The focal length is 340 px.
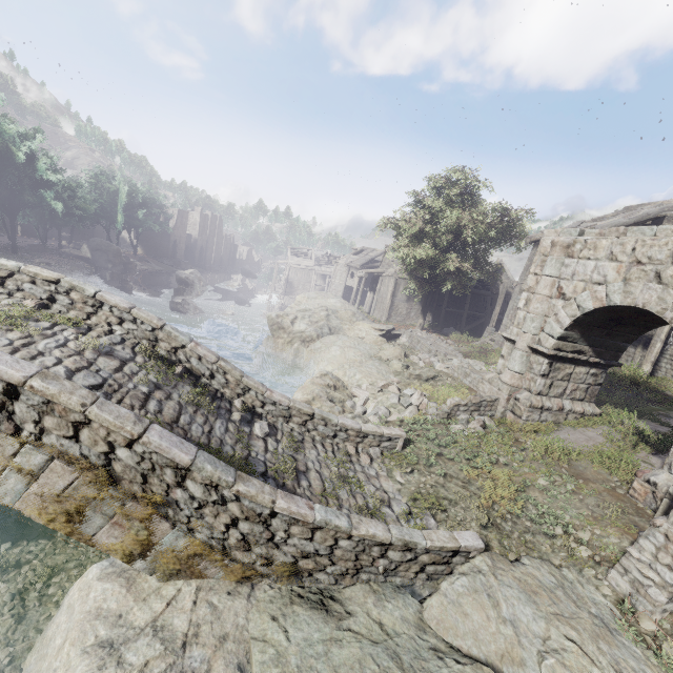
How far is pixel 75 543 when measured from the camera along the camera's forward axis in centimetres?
664

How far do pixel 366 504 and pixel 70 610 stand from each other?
515cm

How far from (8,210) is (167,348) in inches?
1344

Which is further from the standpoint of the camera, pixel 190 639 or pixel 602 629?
pixel 602 629

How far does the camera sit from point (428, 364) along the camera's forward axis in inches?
675

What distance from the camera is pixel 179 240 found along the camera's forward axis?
67.9 metres

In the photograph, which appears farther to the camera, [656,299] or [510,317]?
[510,317]

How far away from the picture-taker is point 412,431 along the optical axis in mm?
10945

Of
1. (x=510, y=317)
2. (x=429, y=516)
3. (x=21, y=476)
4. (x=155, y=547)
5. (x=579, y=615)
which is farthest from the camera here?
(x=510, y=317)

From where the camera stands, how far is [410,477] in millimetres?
8711

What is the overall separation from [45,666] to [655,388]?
2070 centimetres

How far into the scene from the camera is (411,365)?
674 inches

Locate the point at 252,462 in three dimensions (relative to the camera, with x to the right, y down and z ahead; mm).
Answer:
(-1683, 2529, 6773)

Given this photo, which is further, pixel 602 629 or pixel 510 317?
pixel 510 317

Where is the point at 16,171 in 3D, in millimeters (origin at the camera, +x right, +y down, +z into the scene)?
(-26094, -13411, 27422)

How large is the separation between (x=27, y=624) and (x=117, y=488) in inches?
122

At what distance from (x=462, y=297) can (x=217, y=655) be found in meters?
36.2

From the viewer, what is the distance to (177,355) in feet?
26.1

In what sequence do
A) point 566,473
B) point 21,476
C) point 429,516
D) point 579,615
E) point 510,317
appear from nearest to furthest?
point 21,476 → point 579,615 → point 429,516 → point 566,473 → point 510,317

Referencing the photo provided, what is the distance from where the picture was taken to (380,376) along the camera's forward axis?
15.2 meters

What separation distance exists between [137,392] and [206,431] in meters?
1.45

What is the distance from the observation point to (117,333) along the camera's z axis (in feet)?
24.6

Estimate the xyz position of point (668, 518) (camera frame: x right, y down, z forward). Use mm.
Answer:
(5430, 2986, 5508)
